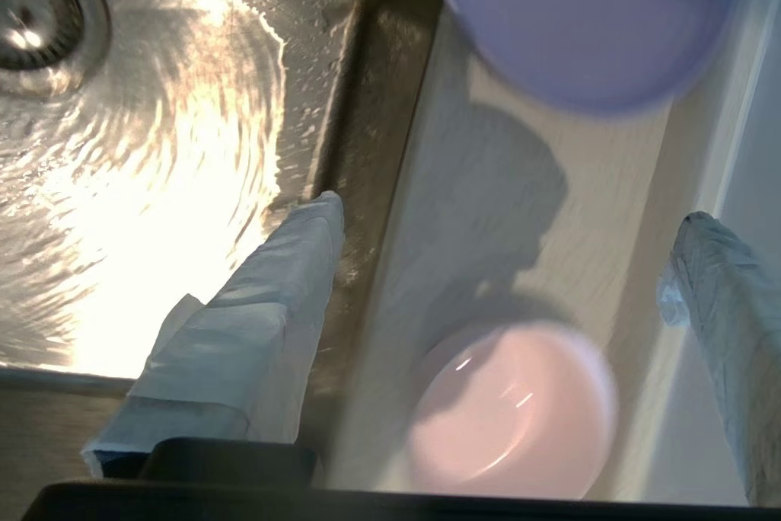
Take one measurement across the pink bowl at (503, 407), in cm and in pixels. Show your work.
Physical size ≈ 12.3 cm
Opposite edges: (417, 403), (615, 413)
Size in the image = √((615 − 417)² + (413 − 403)²) = 198 px
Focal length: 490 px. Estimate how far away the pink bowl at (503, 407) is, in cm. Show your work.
Depth = focal length × physical size ÷ size in the image = 490 × 12.3 ÷ 198 = 30.4 cm
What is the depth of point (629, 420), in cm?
30.8
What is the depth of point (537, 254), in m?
0.308
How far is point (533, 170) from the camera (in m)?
0.304
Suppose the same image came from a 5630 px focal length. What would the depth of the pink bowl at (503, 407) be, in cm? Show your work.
Depth = focal length × physical size ÷ size in the image = 5630 × 12.3 ÷ 198 = 349.7 cm
